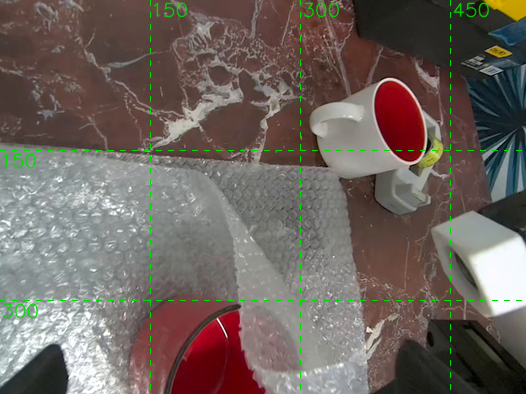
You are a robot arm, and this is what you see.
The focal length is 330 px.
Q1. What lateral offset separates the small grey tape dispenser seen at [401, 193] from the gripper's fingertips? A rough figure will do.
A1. 20 cm to the right

